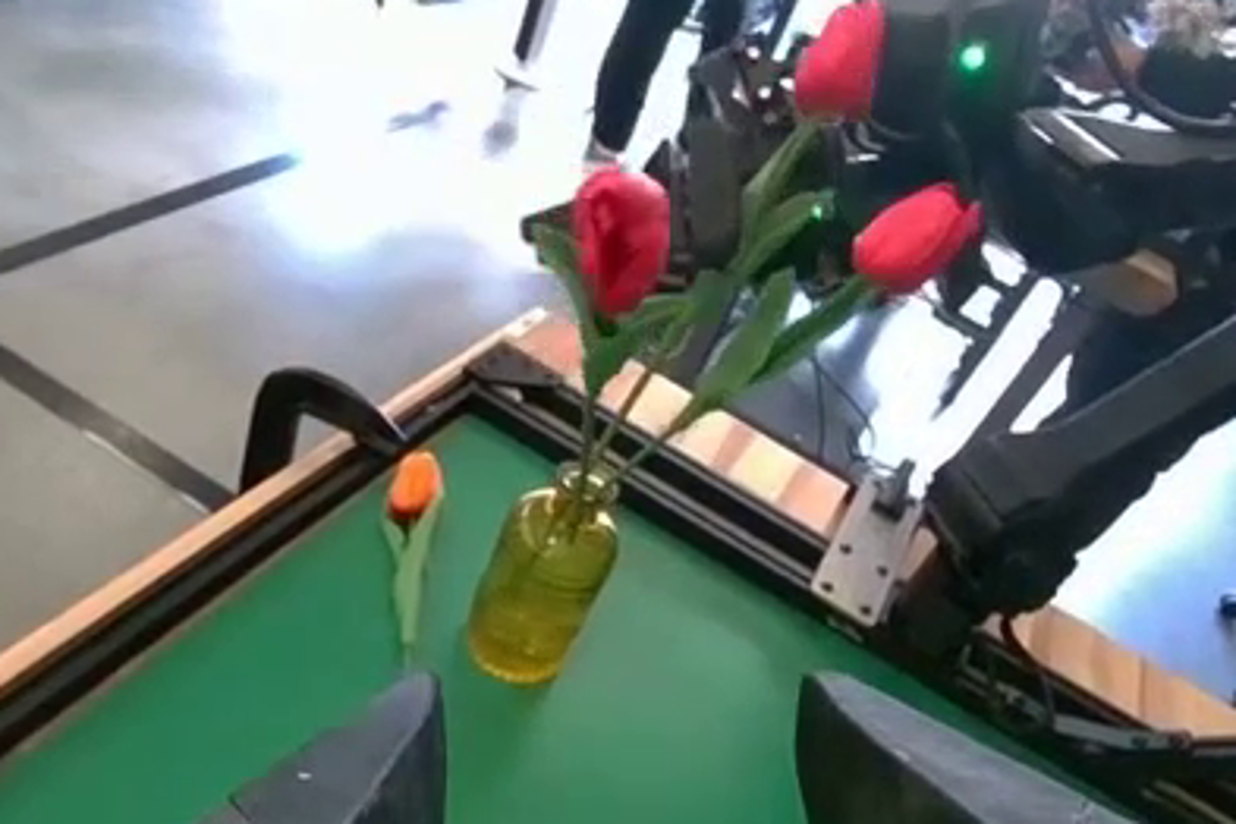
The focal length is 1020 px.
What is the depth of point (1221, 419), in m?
0.58
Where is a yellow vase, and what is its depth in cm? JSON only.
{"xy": [551, 567], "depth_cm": 52.9}
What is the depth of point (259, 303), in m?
2.30
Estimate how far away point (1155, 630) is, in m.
2.43
